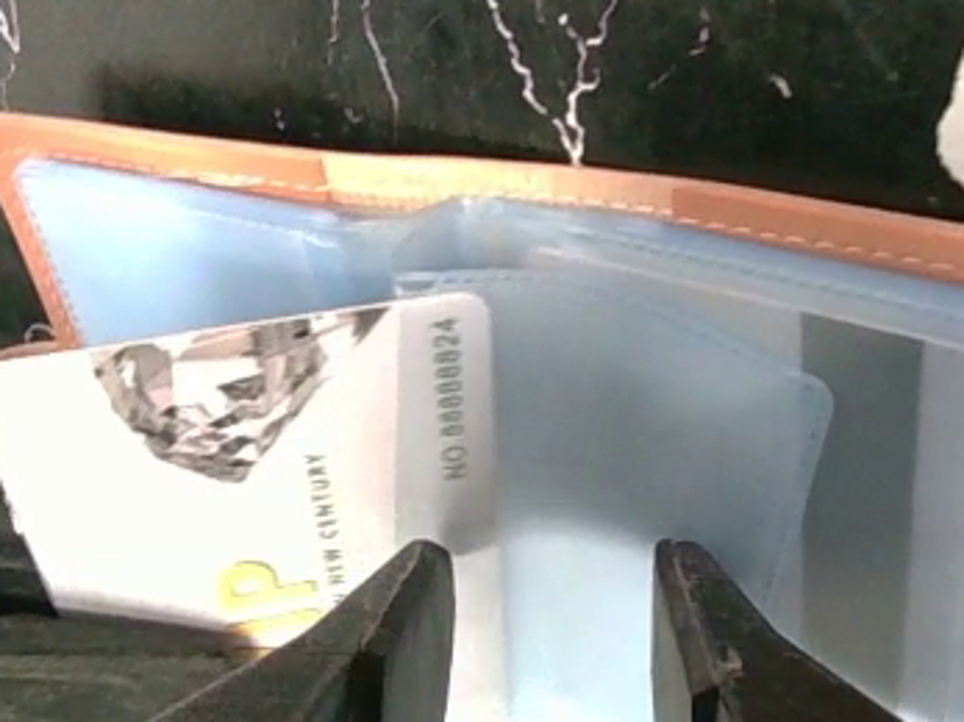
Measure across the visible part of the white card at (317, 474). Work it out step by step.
Real span: about 5.4 cm
Edges: (16, 521), (493, 447)
Span in pixels = sqrt((493 - 16)^2 + (521 - 447)^2) = 483 px
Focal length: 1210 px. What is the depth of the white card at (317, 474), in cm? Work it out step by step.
Depth = focal length * real span / span in pixels = 1210 * 5.4 / 483 = 13.5 cm
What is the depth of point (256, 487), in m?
0.14
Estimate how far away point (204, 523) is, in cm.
13.9
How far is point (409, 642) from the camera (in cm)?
12.3
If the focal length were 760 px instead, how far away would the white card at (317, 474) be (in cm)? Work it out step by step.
Depth = focal length * real span / span in pixels = 760 * 5.4 / 483 = 8.5 cm
